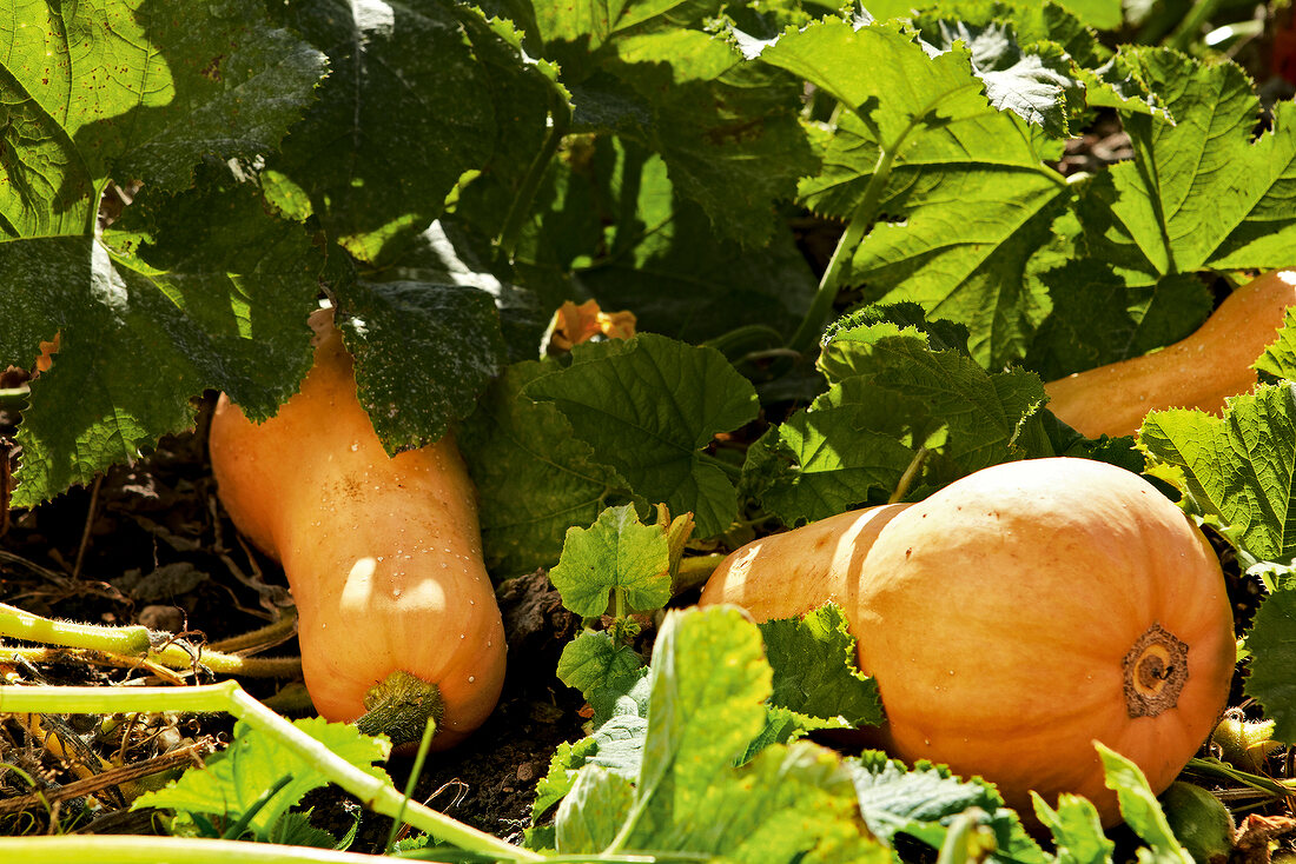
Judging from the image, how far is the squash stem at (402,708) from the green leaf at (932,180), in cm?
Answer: Approx. 36.2 centimetres
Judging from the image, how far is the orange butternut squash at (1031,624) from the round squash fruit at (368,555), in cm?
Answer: Approx. 28.2 centimetres
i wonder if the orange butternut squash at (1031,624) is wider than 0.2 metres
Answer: No
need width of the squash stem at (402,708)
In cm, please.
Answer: Approx. 2.9 centimetres
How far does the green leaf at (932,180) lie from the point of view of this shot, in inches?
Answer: Approx. 32.7 inches
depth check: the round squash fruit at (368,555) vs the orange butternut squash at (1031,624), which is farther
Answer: The round squash fruit
